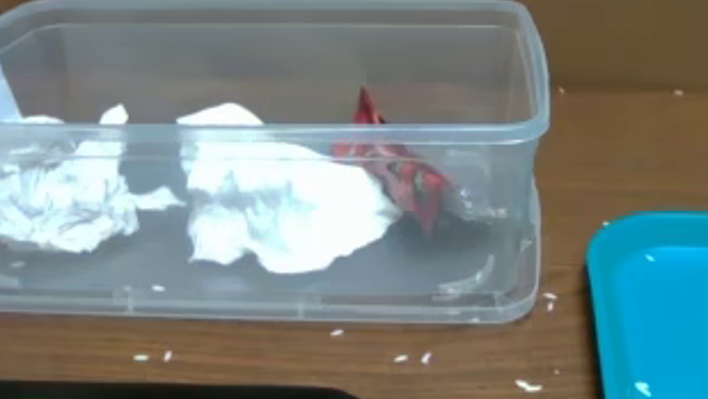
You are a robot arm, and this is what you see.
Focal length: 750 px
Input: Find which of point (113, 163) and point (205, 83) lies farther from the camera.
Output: point (205, 83)
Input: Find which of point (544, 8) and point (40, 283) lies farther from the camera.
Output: point (544, 8)
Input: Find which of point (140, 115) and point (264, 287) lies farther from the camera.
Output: point (140, 115)
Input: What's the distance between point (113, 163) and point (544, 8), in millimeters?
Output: approx. 356 mm
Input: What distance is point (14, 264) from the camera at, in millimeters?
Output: approx. 388 mm
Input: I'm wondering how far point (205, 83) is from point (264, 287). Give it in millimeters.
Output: approx. 175 mm
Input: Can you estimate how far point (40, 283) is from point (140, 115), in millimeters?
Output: approx. 161 mm
